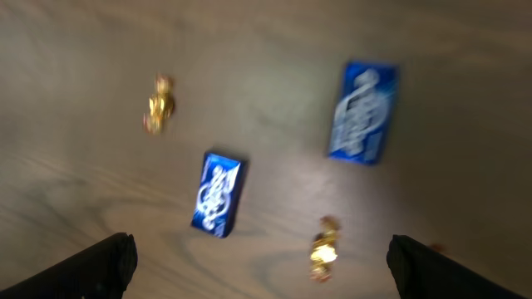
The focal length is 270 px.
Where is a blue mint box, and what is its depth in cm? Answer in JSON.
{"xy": [364, 105], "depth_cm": 20.2}
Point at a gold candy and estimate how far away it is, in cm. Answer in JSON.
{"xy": [324, 256], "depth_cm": 24.7}
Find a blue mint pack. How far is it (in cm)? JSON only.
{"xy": [224, 169], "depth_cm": 24.8}
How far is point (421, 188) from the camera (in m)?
0.224
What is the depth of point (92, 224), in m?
0.321
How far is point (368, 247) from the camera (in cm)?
24.1
